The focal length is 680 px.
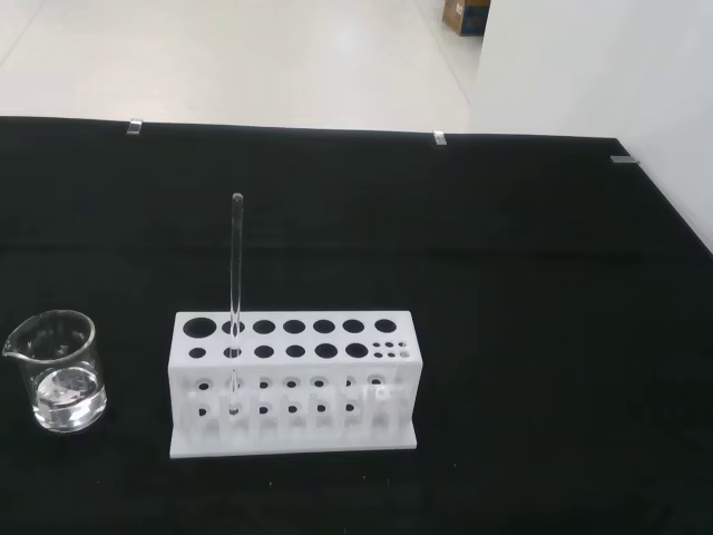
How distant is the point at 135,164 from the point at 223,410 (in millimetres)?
518

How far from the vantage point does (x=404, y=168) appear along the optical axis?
107.1 centimetres

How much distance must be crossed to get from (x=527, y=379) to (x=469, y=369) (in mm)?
64

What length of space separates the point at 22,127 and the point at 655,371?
949 mm

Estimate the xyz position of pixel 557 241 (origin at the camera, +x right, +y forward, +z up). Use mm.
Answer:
(278, 959, 38)

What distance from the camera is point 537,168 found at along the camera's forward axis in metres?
1.116

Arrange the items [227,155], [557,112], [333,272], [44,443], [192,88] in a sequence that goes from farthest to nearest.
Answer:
[192,88], [557,112], [227,155], [333,272], [44,443]

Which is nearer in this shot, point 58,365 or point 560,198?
point 58,365

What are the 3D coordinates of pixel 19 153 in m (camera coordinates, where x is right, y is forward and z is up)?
(-0.491, 0.991, 0.166)

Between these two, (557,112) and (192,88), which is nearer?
(557,112)

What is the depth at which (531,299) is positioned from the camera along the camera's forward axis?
85.4 cm

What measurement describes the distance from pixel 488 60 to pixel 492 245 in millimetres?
1179

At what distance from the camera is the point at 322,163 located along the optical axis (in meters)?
1.058

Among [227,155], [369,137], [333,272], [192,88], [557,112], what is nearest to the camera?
[333,272]

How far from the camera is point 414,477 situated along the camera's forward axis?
2.080 ft

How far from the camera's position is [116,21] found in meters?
3.107

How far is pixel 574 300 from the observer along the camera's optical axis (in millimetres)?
860

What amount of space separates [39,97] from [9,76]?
214mm

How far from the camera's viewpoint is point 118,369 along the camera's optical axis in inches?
27.53

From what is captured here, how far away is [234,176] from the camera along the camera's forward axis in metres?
1.004

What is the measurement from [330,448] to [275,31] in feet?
9.489

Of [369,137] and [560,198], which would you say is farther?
[369,137]

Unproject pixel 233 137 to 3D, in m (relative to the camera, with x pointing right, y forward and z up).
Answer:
(-0.202, 1.091, 0.209)
